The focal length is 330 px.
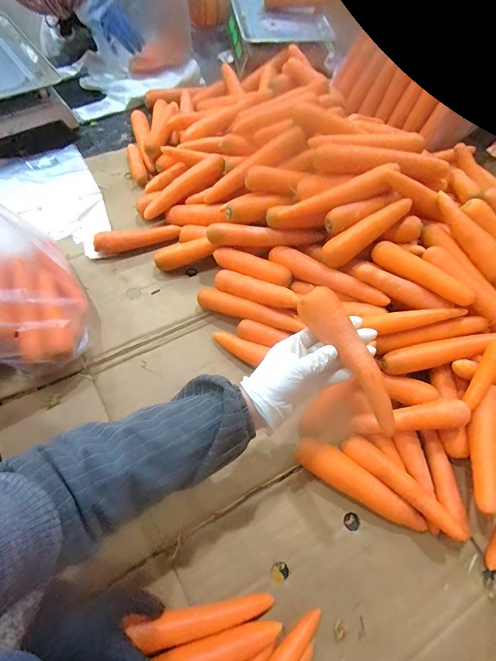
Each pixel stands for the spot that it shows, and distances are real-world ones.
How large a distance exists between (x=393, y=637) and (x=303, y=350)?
0.371m

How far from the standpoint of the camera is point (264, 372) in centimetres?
36.3

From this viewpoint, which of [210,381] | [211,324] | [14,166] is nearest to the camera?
[210,381]

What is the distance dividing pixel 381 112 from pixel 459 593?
868 mm

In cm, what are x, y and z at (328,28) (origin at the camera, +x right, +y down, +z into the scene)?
(19.7, -74.8, 92.4)

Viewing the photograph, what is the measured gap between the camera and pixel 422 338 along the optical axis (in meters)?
0.501

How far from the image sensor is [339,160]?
565 millimetres

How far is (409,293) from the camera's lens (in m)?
0.515

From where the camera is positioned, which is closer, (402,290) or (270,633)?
(270,633)

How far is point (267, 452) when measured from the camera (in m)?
0.482

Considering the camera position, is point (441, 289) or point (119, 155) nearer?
point (441, 289)

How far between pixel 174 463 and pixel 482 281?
49.3cm

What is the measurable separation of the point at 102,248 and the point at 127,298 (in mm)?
107

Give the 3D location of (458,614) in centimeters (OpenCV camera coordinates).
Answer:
(26.5, 36.1, 40.6)

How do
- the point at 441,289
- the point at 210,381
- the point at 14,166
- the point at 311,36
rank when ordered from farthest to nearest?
the point at 311,36 > the point at 14,166 > the point at 441,289 > the point at 210,381

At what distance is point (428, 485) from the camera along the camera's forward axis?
17.96 inches

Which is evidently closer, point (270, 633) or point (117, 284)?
point (270, 633)

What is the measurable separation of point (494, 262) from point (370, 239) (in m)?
0.179

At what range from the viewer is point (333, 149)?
564 millimetres

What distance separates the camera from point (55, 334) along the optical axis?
0.455m

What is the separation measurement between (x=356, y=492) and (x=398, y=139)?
0.549 meters

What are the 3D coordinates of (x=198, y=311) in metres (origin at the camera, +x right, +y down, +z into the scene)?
(-0.090, -0.031, 0.593)

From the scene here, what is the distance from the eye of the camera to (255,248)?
0.602 meters
